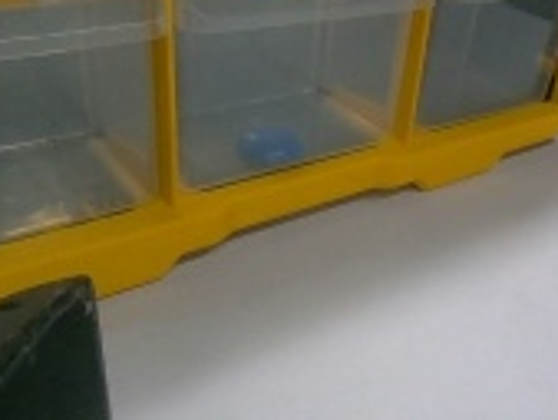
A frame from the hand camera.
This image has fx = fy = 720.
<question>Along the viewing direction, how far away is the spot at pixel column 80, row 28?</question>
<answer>approx. 22.2 centimeters</answer>
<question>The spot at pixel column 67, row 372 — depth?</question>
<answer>approx. 8.6 centimeters</answer>
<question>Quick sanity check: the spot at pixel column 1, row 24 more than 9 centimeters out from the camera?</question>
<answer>yes</answer>
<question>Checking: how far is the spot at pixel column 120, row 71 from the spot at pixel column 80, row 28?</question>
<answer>approx. 2.8 centimeters</answer>
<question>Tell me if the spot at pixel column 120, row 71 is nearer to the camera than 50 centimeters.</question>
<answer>yes</answer>
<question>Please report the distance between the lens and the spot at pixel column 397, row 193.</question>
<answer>approx. 34.6 centimeters</answer>
